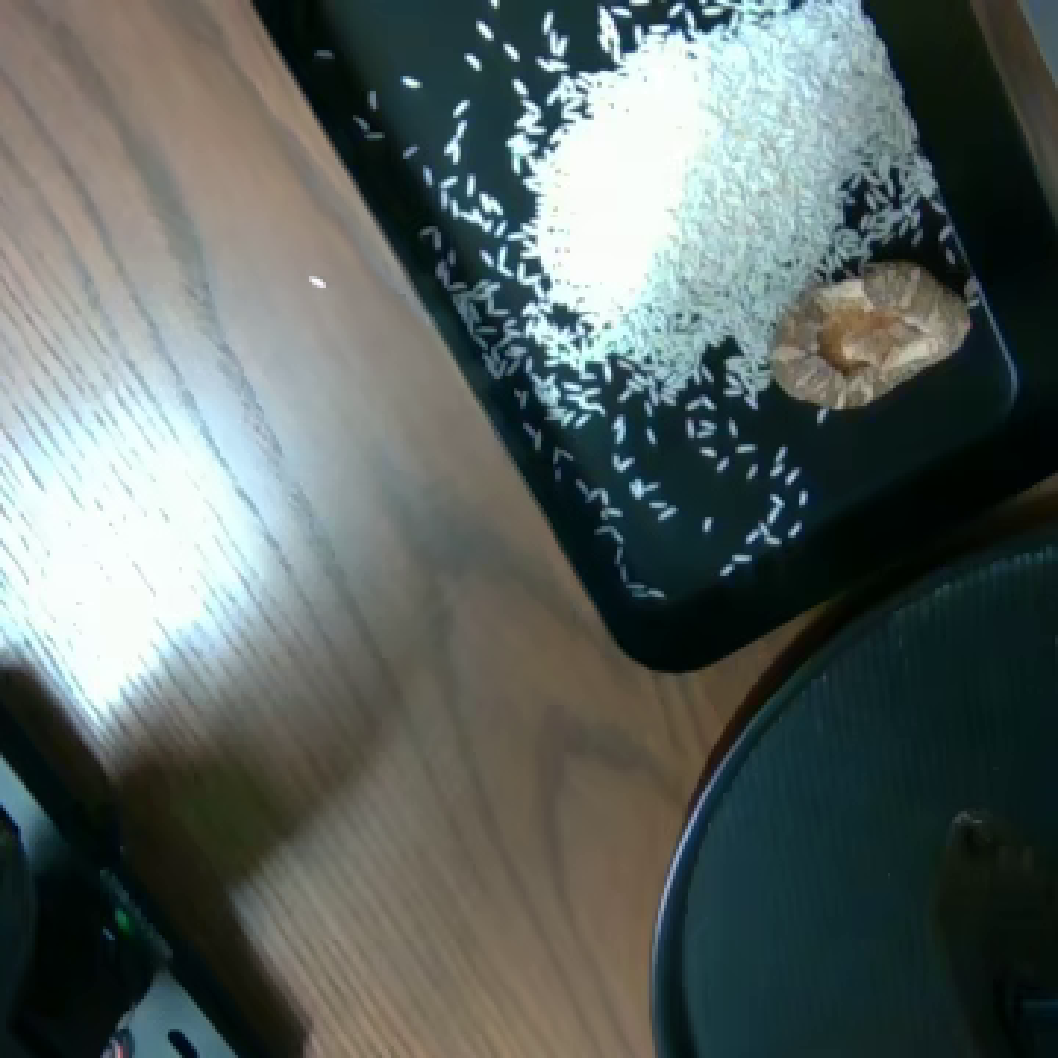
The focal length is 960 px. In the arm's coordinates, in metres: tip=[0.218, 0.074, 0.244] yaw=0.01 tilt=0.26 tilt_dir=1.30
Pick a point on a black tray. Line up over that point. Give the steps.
Black tray: at (909, 459)
Where the gripper would land: (426, 480)
Error right in the image ≈ 0.177 m
Error up in the image ≈ 0.009 m
Image right, in the arm's axes = (cos(yaw), sin(yaw)) = (cos(0.01), sin(0.01)) = (1.000, 0.010)
Image up, in the arm's axes = (-sin(yaw), cos(yaw)) = (-0.010, 1.000)
Move = error right × image right + error up × image up = 0.177 × (1.000, 0.010) + 0.009 × (-0.010, 1.000) = (0.177, 0.011) m
Target = tip + move = (0.218, 0.074) + (0.177, 0.011) = (0.395, 0.085) m
Length of the move = √(0.177² + 0.011²) = 0.177 m
Lined up to begin with (within 0.02 m)? 0.177 ≥ 0.02, so no
